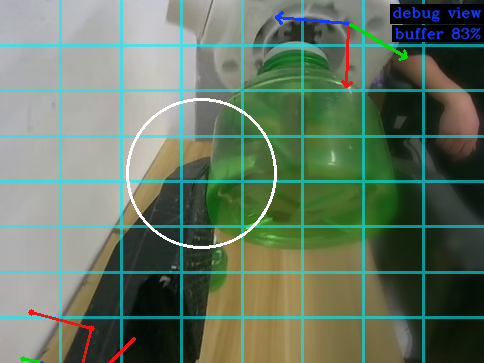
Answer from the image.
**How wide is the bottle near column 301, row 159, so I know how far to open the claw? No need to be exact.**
4 cm

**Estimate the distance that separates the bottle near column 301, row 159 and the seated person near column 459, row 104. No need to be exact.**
94 cm

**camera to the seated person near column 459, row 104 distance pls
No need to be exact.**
88 cm

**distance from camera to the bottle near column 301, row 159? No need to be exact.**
7 cm

